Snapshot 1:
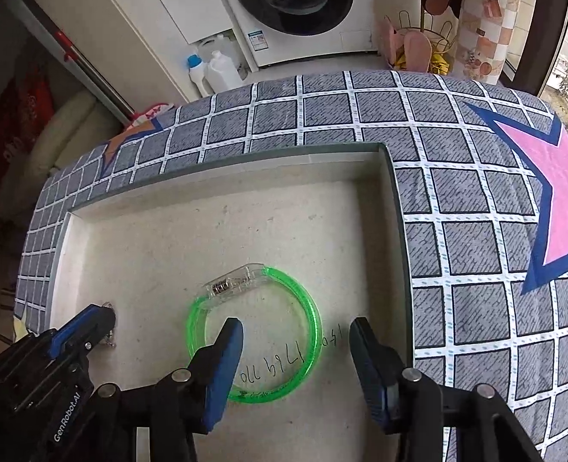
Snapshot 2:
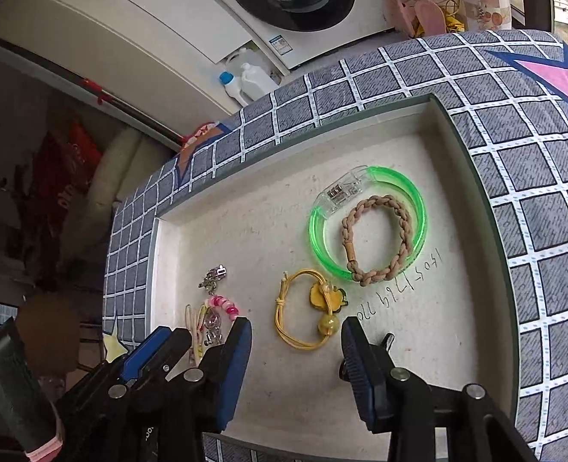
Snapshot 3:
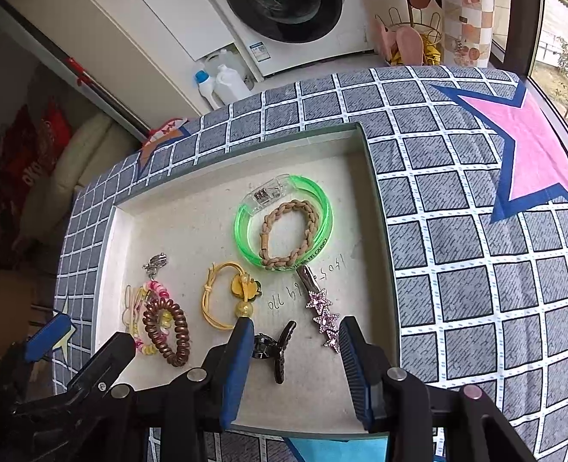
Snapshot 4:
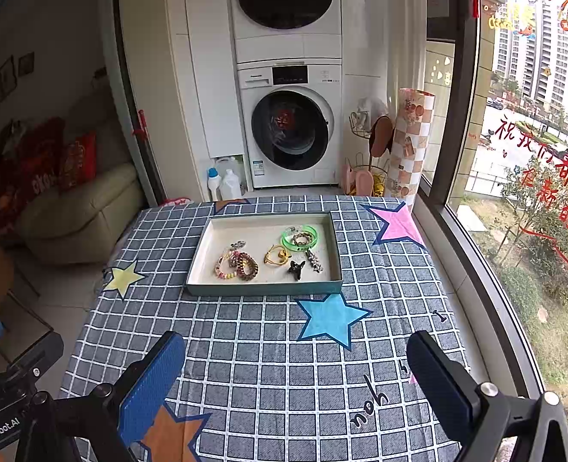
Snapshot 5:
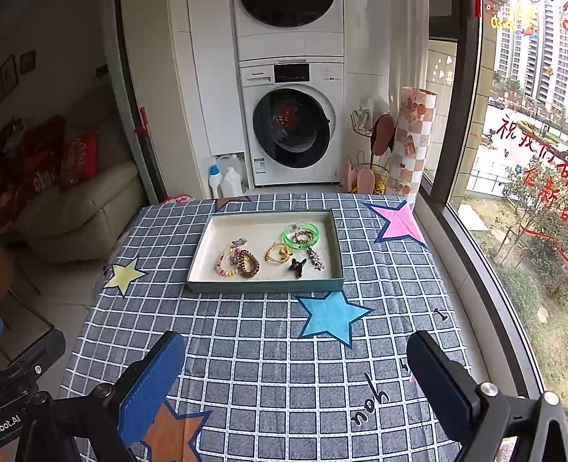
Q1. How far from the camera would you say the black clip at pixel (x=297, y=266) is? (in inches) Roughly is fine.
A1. Depth: 20 inches.

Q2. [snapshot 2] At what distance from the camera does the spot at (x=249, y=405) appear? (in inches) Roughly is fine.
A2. It's 7 inches away.

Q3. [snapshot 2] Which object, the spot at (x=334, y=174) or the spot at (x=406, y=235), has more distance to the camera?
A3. It's the spot at (x=334, y=174).

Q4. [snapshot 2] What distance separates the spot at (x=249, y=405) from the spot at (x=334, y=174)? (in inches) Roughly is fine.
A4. I'd say 8 inches.

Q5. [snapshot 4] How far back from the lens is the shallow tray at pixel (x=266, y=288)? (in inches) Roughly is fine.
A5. That's 18 inches.

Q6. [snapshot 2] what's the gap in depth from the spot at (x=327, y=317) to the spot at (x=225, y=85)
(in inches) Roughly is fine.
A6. It's 37 inches farther away.

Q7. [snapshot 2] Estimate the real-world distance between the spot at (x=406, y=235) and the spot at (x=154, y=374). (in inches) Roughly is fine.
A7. Around 7 inches.

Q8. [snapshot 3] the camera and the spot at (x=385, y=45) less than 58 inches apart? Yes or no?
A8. yes

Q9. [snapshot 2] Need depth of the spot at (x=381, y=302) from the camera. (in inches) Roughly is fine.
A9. 6 inches.

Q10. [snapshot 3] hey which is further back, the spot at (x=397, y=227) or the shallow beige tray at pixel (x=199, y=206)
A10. My answer is the shallow beige tray at pixel (x=199, y=206).

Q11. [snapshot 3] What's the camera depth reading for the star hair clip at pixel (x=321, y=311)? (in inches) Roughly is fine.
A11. Roughly 7 inches from the viewpoint.

